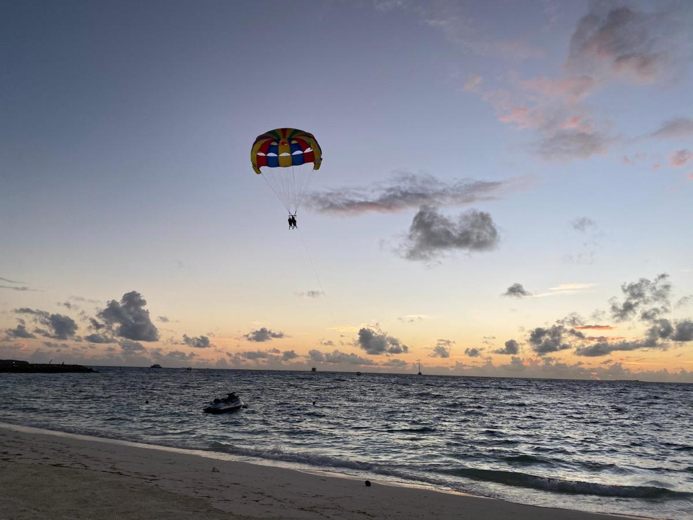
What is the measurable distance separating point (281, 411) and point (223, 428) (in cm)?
1336

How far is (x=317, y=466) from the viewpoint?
61.9 feet

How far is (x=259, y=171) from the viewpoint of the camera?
30.0m

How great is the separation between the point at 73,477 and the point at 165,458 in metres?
5.41

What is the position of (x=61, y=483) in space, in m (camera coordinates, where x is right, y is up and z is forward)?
(-7.40, -5.81, 11.30)

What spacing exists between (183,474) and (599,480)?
16.2m

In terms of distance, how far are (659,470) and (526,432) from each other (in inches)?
455

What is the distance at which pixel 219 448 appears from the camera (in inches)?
868

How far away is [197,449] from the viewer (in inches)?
846

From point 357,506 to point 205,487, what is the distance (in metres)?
4.37

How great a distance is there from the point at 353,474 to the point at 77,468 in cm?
963

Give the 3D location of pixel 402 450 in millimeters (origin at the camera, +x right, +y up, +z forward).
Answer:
(2888, -9891, 22562)

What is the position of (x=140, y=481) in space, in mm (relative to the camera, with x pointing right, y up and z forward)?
(-5981, -6417, 12648)

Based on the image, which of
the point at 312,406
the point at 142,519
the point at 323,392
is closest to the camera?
the point at 142,519

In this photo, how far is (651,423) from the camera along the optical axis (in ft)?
135

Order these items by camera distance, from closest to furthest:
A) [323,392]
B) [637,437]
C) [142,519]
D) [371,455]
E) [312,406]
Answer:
[142,519] < [371,455] < [637,437] < [312,406] < [323,392]

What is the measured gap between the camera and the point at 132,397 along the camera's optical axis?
55.2m

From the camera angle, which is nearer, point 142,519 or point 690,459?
point 142,519

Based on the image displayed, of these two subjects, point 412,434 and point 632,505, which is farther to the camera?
point 412,434

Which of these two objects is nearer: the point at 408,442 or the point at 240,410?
the point at 408,442

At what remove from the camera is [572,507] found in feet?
44.8

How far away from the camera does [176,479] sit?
13.4 metres

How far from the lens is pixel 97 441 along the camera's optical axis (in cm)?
2123
